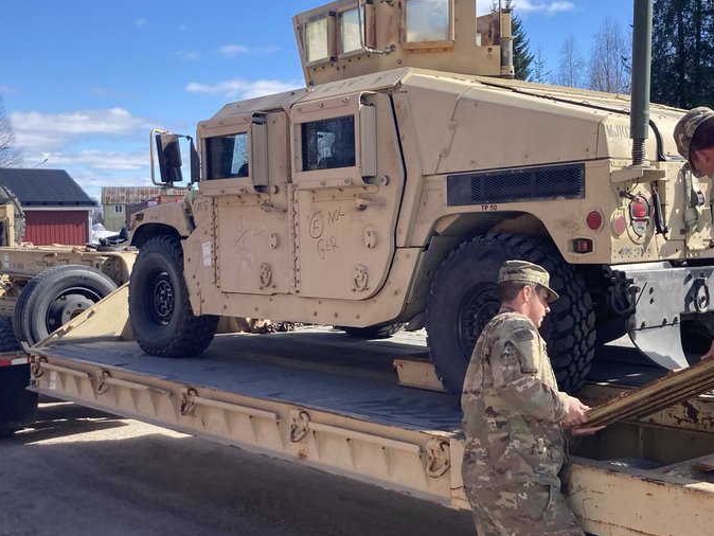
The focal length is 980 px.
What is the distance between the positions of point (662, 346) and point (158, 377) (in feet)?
11.0

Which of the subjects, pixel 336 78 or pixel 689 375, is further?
pixel 336 78

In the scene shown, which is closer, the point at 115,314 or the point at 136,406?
the point at 136,406

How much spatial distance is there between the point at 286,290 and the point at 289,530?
1.66 meters

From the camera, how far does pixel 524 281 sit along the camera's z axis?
399cm

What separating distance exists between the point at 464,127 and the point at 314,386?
197 centimetres

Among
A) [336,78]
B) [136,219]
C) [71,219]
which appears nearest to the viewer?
[336,78]

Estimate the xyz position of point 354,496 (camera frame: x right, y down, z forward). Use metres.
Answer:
(-0.02, 1.75, 7.45)

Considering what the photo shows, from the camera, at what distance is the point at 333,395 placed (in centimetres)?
579

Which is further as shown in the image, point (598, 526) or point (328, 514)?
point (328, 514)

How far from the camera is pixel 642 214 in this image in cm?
466

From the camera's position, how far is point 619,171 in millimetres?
4533

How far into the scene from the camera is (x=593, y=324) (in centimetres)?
490

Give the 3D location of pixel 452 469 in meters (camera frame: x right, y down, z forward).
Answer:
(0.43, 0.90, 4.34)

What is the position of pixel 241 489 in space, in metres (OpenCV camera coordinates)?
(-0.92, 1.76, 7.74)

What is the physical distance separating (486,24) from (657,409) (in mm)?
3539

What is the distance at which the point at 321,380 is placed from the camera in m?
6.44

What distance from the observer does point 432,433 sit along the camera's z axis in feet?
14.6

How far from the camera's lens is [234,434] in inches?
232

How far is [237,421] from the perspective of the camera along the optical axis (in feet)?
19.2

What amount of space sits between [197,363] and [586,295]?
3409 mm

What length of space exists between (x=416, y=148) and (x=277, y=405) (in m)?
1.64

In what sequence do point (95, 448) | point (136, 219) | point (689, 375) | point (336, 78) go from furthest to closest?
point (95, 448)
point (136, 219)
point (336, 78)
point (689, 375)
